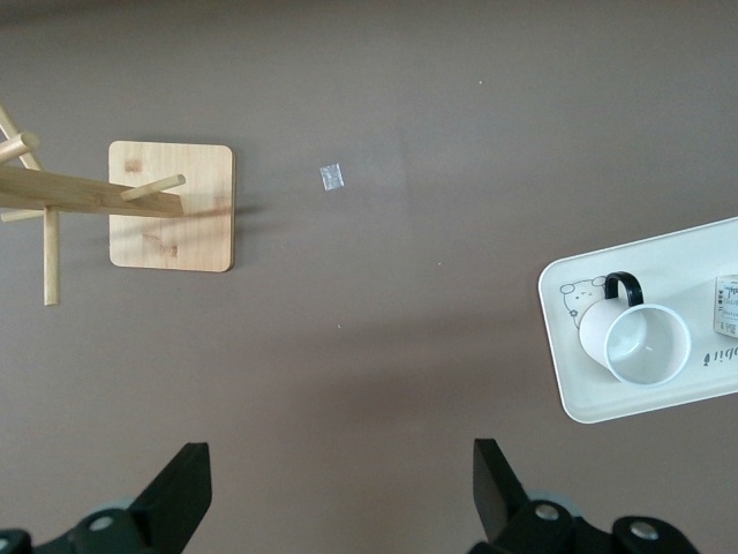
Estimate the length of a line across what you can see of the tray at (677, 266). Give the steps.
Physical span ≈ 21.7 cm
Edges: (635, 243), (670, 405)
Span in the image = √((670 − 635)² + (405 − 243)²) = 166 px
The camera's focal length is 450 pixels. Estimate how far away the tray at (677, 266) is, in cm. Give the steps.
Depth = focal length × physical span / span in the image = 450 × 21.7 / 166 = 58.8 cm
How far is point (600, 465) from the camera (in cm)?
58.8
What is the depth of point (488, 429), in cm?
58.9
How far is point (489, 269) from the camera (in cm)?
57.0
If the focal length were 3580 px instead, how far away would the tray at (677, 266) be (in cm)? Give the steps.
Depth = focal length × physical span / span in the image = 3580 × 21.7 / 166 = 468.0 cm
